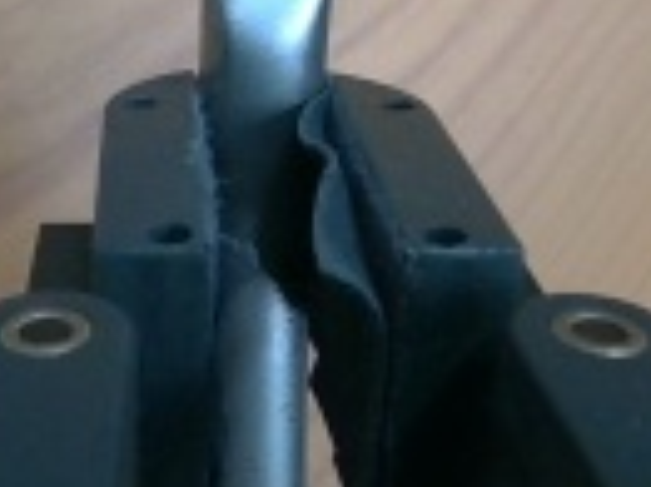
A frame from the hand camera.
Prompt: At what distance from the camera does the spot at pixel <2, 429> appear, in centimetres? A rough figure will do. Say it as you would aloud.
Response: six centimetres

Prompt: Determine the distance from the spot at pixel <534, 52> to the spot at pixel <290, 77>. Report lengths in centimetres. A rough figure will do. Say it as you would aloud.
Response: eight centimetres

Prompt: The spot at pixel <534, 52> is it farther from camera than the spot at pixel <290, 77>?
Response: yes

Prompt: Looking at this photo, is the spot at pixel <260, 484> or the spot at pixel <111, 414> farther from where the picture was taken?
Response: the spot at pixel <260, 484>

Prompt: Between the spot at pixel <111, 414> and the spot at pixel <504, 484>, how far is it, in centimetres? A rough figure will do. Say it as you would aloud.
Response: three centimetres

